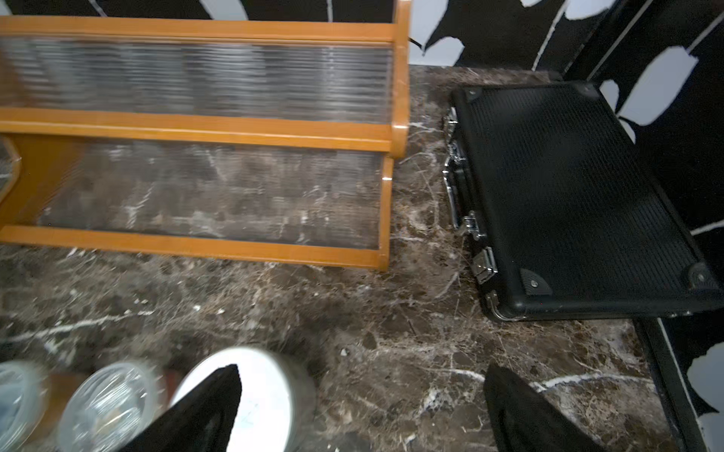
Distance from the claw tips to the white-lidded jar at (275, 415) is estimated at 4.3 in.
